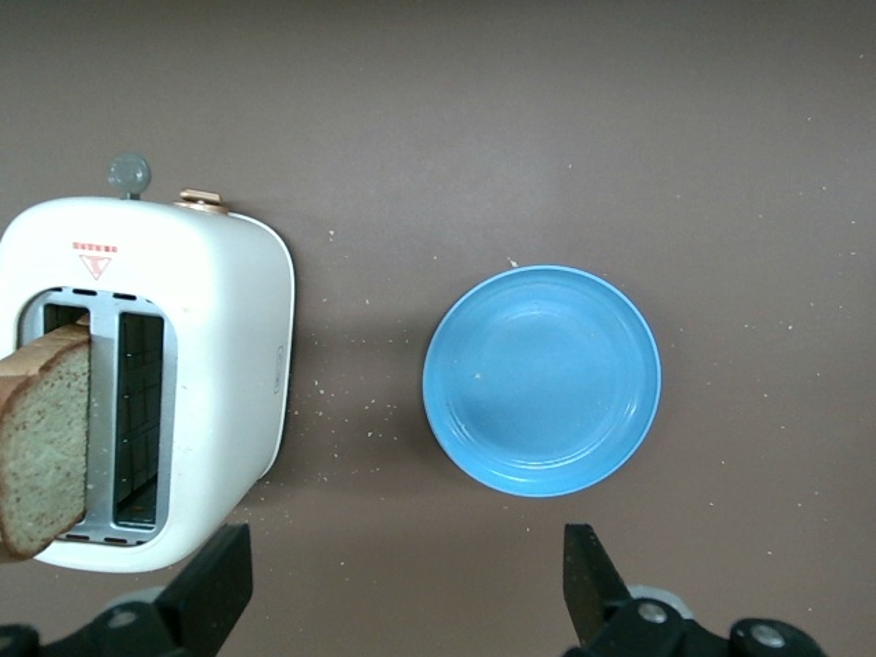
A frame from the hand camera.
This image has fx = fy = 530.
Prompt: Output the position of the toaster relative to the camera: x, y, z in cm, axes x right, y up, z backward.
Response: (-14.2, 2.8, -28.9)

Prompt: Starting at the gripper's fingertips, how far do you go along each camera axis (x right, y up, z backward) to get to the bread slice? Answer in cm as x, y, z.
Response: (-18.8, 4.1, -9.7)

